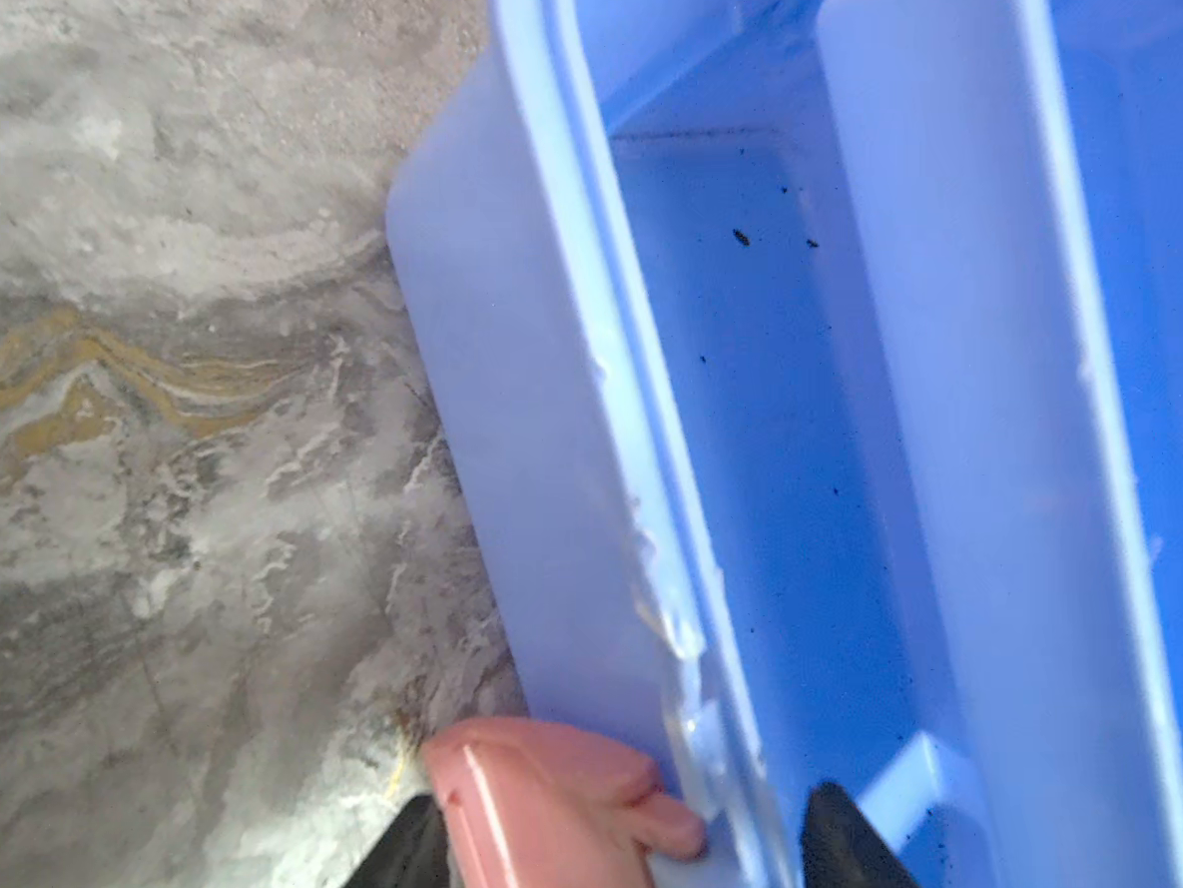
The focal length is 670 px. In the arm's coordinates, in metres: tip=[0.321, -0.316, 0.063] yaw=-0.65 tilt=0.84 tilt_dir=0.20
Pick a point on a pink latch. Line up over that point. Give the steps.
Pink latch: at (541, 822)
Where the gripper would land: (617, 831)
Gap right in the image: about 0.005 m (measured parallel to the ground, though from here the point appears left of the landing spot)
Gap up in the image: about -0.009 m
Image right, in the arm's axes = (cos(yaw), sin(yaw)) = (cos(-0.65), sin(-0.65)) = (0.796, -0.605)
Image up, in the arm's axes = (-sin(yaw), cos(yaw)) = (0.605, 0.796)
Move = gap right * image right + gap up * image up = 0.005 * (0.796, -0.605) + (-0.009) * (0.605, 0.796) = (-0.001, -0.010) m
Target = tip + move = (0.321, -0.316) + (-0.001, -0.010) = (0.320, -0.326) m
Length of the move = sqrt((-0.001)^2 + (-0.010)^2) = 0.010 m
Lined up before the move (within 0.02 m)? 0.010 < 0.02, so yes
